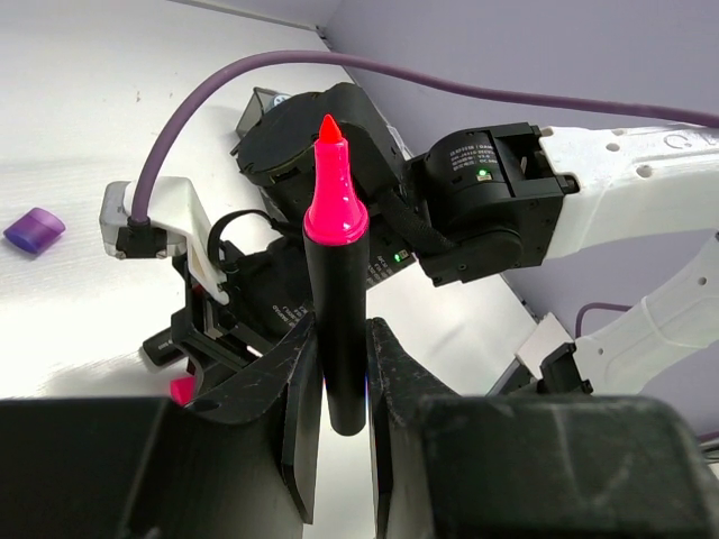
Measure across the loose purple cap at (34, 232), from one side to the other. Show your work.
True size ≈ 3.0 cm
Opposite edges: (21, 215), (47, 248)
Size in pixels = √((47 − 21)² + (248 − 215)²) = 42 px
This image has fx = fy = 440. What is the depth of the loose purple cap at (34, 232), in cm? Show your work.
Depth = focal length × true size ÷ size in pixels = 440 × 3.0 ÷ 42 = 31.4 cm
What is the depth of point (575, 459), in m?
0.032
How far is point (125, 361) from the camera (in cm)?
33.1
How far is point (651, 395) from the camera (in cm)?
71.5
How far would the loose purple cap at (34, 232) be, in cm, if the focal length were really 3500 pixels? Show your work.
Depth = focal length × true size ÷ size in pixels = 3500 × 3.0 ÷ 42 = 250.0 cm
